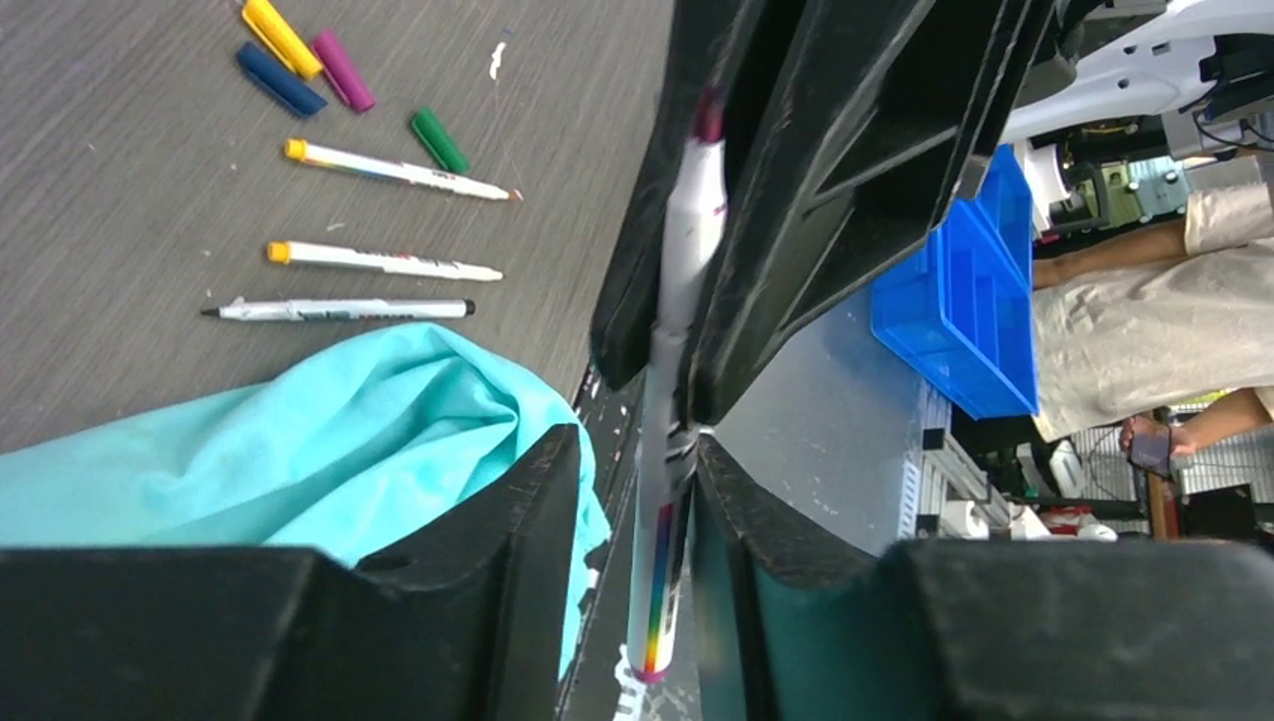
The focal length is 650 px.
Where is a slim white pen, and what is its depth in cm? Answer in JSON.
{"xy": [289, 251], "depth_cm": 30.5}
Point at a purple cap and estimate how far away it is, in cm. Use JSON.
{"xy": [338, 66], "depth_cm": 33.5}
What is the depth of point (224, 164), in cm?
29.8
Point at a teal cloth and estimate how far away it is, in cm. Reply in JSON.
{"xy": [320, 458], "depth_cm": 29.1}
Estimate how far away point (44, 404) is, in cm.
24.2
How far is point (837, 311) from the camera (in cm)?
70.0
